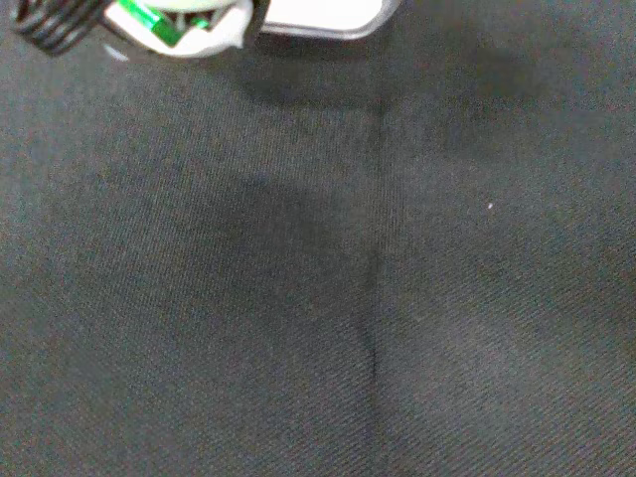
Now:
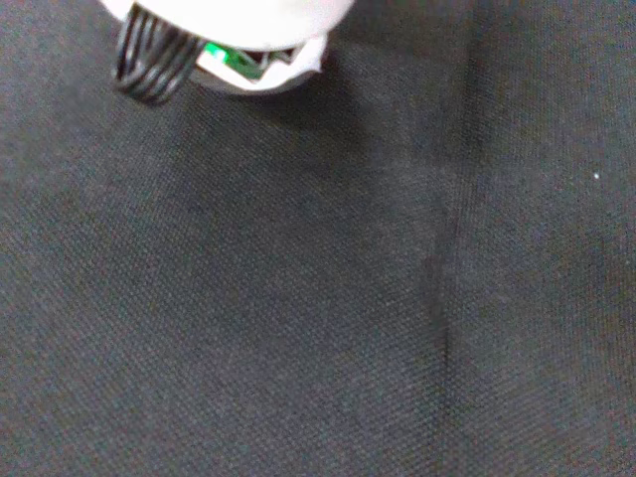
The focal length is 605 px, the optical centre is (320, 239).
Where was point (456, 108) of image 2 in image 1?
[372, 155]
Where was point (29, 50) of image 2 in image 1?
out of view
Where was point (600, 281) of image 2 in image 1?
[497, 295]
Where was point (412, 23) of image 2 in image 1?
[330, 81]
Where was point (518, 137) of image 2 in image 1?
[425, 176]
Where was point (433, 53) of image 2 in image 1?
[350, 106]
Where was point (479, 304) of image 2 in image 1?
[399, 324]
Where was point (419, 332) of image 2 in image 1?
[351, 353]
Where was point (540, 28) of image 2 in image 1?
[440, 76]
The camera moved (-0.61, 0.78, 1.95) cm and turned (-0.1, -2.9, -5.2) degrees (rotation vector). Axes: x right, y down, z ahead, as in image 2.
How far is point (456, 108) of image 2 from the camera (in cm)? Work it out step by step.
Match in image 1: (372, 155)
Lens distortion: small
With the camera's turn undone = (372, 155) rotated by (0.1, 2.9, 5.2) degrees = (410, 160)
Parallax in y = 160 − 108 = 52 px
Pixels from centre = 160 − 239 = -79 px
Depth = (focal length × move down − pixels from centre × move ahead) ÷ parallax = (605 × 0.78 − (-79) × 1.95) ÷ 52 = (471.9 − (-154.05)) ÷ 52 = 625.95 ÷ 52 = 12.0 cm
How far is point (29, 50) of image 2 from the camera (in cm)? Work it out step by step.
Match in image 1: out of view, so can't triangulate
Depth ≈ 12.2 cm
